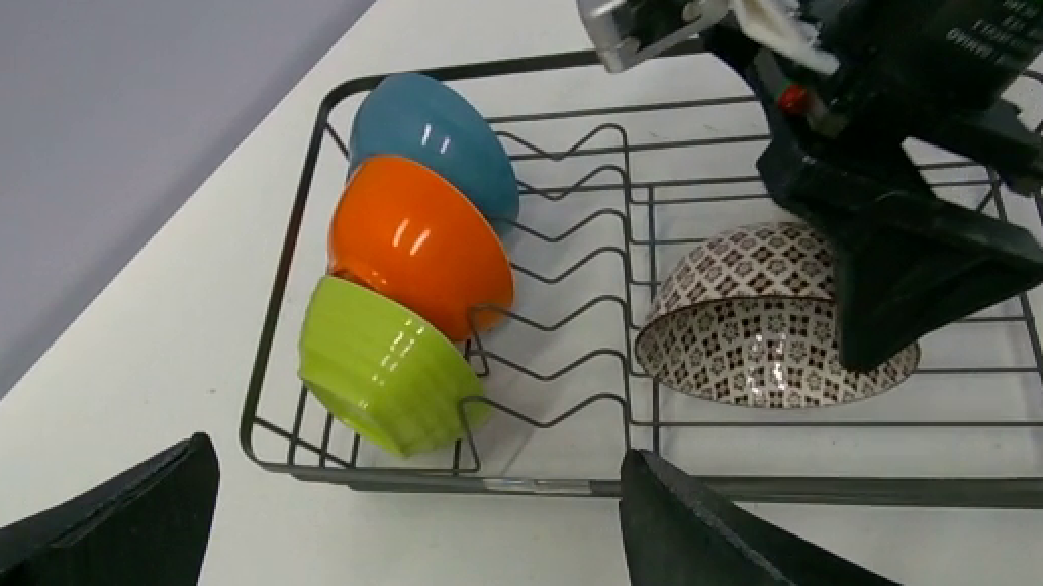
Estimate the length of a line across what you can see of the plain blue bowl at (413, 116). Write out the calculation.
Physical size ≈ 9.5 cm
Opposite edges: (358, 109), (515, 176)
Size in pixels = sqrt((515 - 358)^2 + (176 - 109)^2) = 171 px
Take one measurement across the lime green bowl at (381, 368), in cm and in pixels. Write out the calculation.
Physical size ≈ 8.8 cm
Opposite edges: (303, 328), (459, 414)
Size in pixels = sqrt((459 - 303)^2 + (414 - 328)^2) = 178 px
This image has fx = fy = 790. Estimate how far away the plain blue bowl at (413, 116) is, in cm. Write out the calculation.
Distance = focal length * physical size / size in pixels = 790 * 9.5 / 171 = 43.9 cm
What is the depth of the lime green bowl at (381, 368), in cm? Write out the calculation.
Distance = focal length * physical size / size in pixels = 790 * 8.8 / 178 = 39.1 cm
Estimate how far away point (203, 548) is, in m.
0.144
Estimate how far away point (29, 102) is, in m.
0.504
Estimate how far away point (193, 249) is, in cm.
59.9
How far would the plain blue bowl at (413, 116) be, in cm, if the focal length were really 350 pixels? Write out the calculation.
Distance = focal length * physical size / size in pixels = 350 * 9.5 / 171 = 19.4 cm
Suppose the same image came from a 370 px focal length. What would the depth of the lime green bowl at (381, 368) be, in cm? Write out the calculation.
Distance = focal length * physical size / size in pixels = 370 * 8.8 / 178 = 18.3 cm
